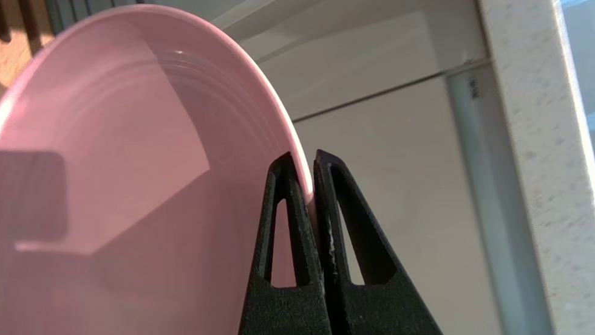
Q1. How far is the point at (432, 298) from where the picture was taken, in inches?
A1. The point at (432, 298) sits about 13.1 inches away.

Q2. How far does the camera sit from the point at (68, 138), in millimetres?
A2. 186 millimetres.

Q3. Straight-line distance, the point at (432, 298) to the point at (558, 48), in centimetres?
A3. It's about 20.6 centimetres.

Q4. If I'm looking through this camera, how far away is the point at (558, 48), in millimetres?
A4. Approximately 246 millimetres.

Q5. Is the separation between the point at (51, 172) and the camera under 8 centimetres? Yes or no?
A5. No.

